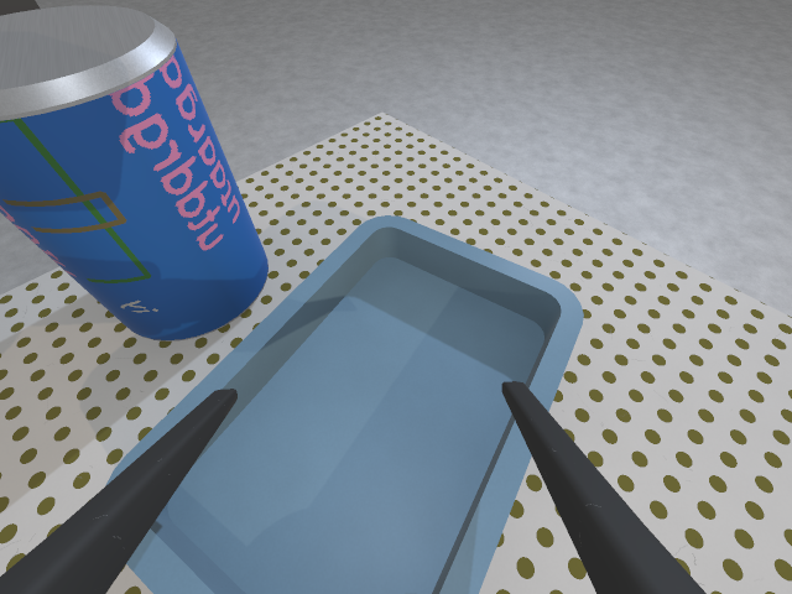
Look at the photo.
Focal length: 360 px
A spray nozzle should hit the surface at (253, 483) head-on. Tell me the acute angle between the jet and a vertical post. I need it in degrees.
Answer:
0
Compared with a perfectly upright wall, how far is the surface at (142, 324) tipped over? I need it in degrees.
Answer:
0
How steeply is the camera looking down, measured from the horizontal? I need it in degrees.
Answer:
53
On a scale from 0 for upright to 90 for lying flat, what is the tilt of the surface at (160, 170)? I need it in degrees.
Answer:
0
